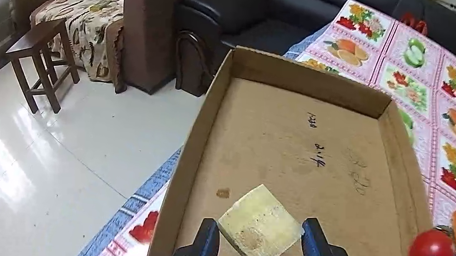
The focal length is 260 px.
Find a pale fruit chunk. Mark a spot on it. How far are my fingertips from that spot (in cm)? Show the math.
Where the fingertips would meet: pixel (259, 226), depth ≈ 13.1 cm
Pale fruit chunk: pixel (259, 228), depth ≈ 10.7 cm
Ahead = object depth - fingertip depth = 10.7 - 13.1 = -2.4 cm
Right of the fingertips ≈ 0.0 cm
Down from the fingertips ≈ -0.5 cm
Distance = √(ahead² + right² + down²) = √((-2.4)² + 0.0² + (-0.5)²) = 2.5 cm
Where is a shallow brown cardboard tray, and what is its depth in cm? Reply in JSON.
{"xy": [252, 135], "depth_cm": 24.3}
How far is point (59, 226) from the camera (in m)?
0.831
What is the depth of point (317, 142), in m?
0.254
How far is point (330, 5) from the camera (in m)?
1.220
